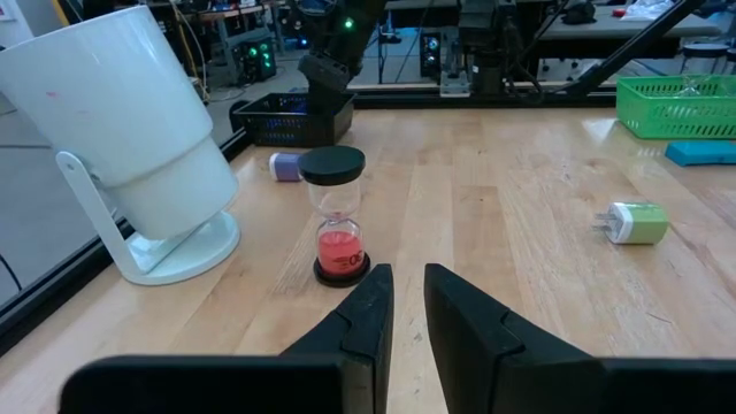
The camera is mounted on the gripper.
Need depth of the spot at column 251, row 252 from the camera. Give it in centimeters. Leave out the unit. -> 32.8
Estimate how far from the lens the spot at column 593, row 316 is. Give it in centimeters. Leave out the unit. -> 24.3
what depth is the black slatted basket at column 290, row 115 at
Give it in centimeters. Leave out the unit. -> 50.4
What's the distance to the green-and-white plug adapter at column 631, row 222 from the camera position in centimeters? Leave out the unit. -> 28.7
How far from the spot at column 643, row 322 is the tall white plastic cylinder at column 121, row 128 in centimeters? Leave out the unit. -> 35.6
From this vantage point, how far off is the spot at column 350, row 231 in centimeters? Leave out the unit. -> 27.8
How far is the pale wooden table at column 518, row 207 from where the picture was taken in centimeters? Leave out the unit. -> 36.0
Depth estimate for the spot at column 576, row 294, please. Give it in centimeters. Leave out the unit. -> 26.1
